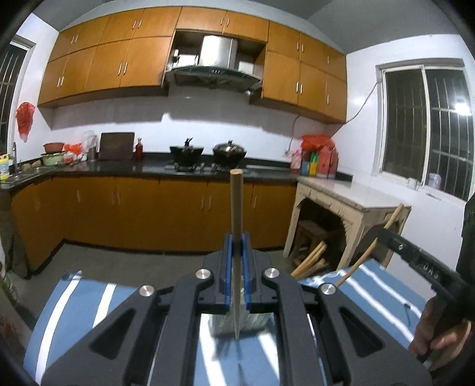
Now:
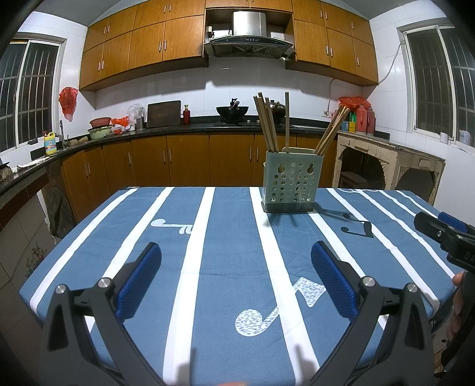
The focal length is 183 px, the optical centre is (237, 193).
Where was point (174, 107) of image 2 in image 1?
[127, 140]
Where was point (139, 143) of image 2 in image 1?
[88, 182]
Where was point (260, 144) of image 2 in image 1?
[213, 192]
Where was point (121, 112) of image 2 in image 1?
[76, 137]
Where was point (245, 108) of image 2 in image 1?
[200, 150]
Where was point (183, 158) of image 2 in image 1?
[132, 203]
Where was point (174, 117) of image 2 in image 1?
[127, 150]
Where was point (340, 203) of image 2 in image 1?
hidden
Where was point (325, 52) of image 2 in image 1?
[294, 89]
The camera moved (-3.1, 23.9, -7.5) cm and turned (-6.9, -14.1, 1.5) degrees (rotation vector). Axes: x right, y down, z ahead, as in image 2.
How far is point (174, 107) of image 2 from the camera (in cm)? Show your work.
Same point in image 1: (127, 140)
Lens distortion: too large to triangulate
Depth ≈ 181.7 cm
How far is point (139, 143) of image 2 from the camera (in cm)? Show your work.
Same point in image 1: (88, 182)
Lens distortion: too large to triangulate
Depth ≈ 145.3 cm
